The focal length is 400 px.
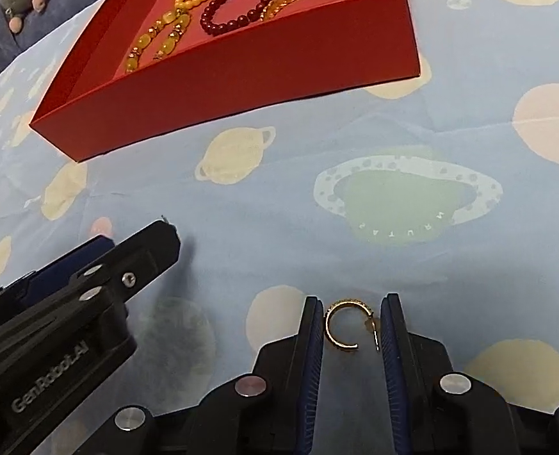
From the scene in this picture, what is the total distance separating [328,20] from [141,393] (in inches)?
6.95

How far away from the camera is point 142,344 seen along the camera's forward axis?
0.17 m

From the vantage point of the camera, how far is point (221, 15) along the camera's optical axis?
269 millimetres

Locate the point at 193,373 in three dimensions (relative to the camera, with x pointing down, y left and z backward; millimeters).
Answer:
(59, 37, -154)

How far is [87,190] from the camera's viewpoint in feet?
0.79

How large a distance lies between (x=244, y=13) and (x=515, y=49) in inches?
7.33

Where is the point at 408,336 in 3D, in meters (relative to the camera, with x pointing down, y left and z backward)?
(0.029, -0.032, -0.096)

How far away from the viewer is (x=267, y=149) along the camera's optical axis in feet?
0.61

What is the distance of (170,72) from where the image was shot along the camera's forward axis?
7.00 inches

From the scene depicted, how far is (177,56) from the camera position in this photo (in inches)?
6.58

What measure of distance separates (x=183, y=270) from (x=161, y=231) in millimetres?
28

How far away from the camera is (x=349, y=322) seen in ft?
0.45

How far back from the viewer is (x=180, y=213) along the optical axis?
0.19 metres

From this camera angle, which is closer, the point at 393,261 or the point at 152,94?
the point at 393,261

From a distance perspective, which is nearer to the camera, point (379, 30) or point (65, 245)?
point (379, 30)

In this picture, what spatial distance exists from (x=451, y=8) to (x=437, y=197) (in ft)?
0.40

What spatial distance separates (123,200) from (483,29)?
216mm

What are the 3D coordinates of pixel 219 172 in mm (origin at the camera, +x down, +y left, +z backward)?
(-26, 30, -193)

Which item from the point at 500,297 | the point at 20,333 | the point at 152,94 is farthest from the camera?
the point at 152,94

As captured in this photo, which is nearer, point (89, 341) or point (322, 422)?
point (89, 341)

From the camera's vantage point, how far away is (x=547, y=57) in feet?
0.47

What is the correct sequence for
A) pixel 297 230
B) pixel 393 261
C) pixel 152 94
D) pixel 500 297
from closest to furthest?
pixel 500 297, pixel 393 261, pixel 297 230, pixel 152 94

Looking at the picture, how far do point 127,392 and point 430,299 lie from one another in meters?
0.14
